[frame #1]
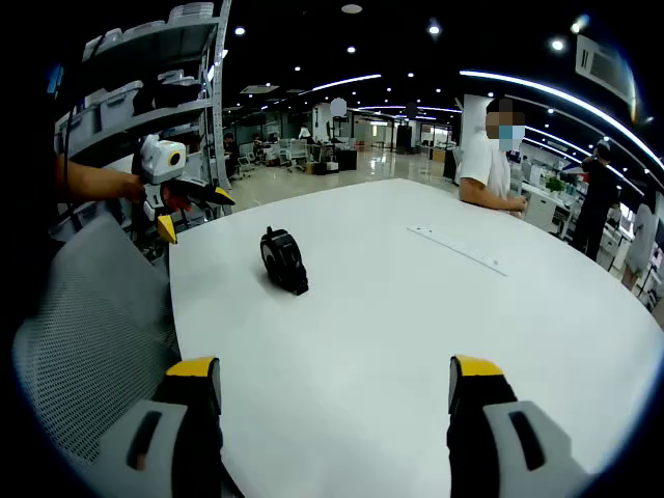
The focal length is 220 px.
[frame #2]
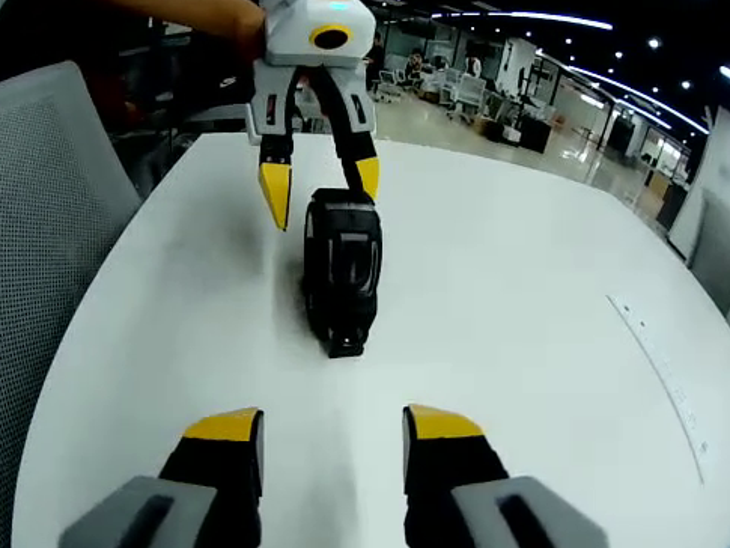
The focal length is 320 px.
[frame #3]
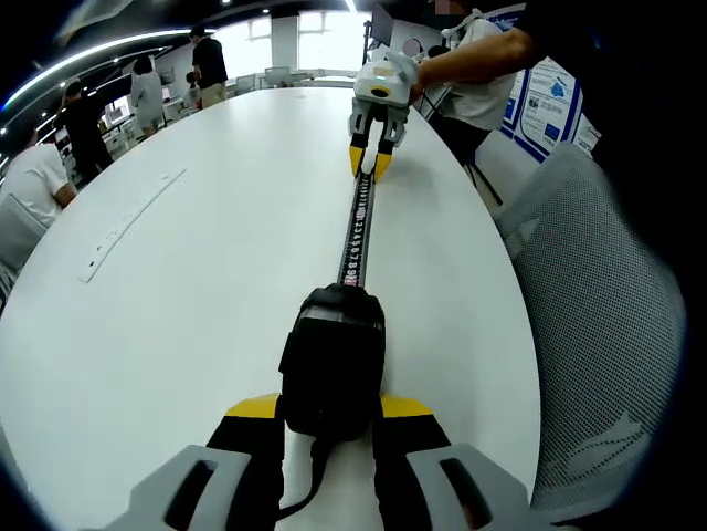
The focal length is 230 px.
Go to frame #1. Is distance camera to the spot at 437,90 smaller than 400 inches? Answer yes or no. Yes
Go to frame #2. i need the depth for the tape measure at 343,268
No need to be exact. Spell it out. Eight inches
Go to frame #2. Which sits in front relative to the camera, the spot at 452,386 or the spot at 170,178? The spot at 452,386
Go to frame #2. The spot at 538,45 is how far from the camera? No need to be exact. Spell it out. One hundred fifty-four inches
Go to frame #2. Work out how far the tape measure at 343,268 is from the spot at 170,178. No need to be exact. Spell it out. Twelve inches
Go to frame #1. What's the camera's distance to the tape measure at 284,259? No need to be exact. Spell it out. Thirteen inches
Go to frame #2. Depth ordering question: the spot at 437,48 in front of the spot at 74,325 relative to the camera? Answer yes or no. No
